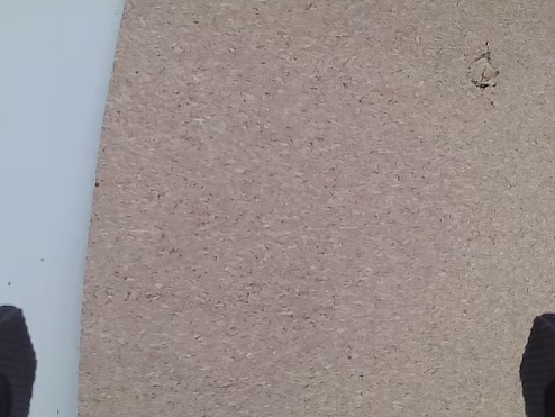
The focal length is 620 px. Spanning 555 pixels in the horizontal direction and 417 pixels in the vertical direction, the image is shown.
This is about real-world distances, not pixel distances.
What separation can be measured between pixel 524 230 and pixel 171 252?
0.117 metres

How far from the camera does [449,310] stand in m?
0.194

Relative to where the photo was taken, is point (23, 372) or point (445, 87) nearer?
point (23, 372)

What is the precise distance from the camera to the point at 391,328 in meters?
0.191

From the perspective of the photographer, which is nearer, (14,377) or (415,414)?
(14,377)

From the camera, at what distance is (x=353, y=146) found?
0.623ft

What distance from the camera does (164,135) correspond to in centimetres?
18.4

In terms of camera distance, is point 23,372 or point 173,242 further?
point 173,242

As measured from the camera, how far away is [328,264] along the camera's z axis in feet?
0.620

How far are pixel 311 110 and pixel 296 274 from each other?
0.165ft

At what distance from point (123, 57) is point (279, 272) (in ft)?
0.269

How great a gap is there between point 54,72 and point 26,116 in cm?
1.7

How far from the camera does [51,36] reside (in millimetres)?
181

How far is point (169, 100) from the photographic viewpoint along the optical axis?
7.24 inches

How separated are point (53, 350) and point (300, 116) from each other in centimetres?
10.8

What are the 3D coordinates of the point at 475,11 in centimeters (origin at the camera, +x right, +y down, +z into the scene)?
(6.9, -6.8, 19.6)

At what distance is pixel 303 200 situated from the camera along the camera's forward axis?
18.8 cm

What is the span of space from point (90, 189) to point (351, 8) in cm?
10.0

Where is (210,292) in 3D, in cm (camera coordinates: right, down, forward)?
(-2.0, 2.5, 18.4)

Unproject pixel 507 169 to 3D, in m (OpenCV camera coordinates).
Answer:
(0.077, -0.013, 0.197)

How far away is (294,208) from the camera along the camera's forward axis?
188 millimetres
